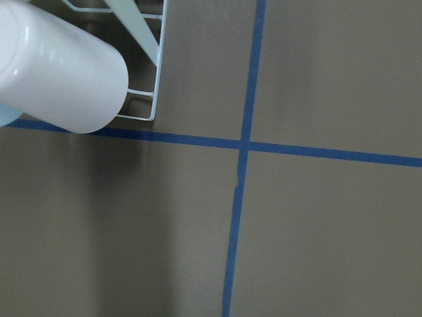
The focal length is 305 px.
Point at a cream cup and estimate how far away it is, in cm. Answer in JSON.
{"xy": [56, 73], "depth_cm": 18.0}
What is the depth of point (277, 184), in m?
0.334
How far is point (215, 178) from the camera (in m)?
0.333
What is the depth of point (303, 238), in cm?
33.9
